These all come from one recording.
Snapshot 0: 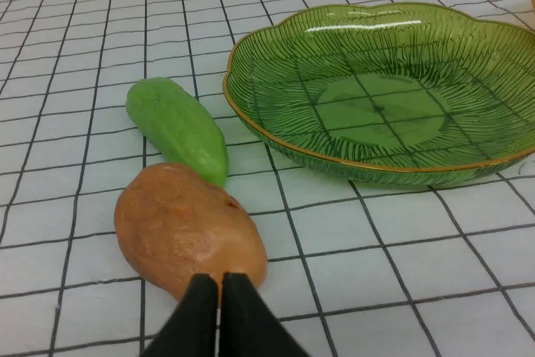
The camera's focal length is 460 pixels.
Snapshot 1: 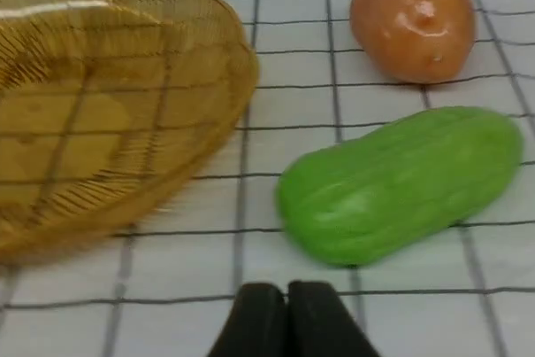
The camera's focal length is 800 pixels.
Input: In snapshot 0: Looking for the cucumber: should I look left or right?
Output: left
